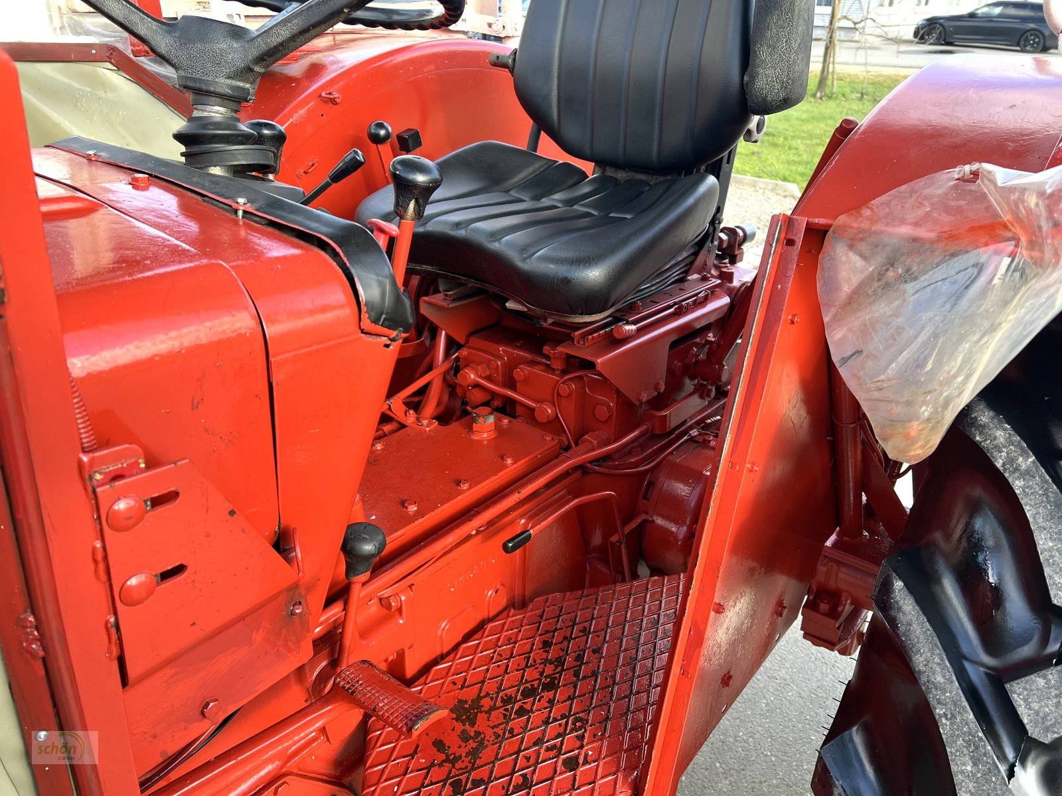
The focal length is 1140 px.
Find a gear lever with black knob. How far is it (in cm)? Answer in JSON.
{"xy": [357, 574], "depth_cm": 116.2}
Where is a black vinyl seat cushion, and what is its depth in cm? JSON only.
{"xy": [551, 227], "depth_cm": 158.5}
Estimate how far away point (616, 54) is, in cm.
181.6
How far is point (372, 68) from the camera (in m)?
1.784
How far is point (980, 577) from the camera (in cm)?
107.1
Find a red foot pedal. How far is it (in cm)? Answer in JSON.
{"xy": [387, 698], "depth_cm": 115.8}
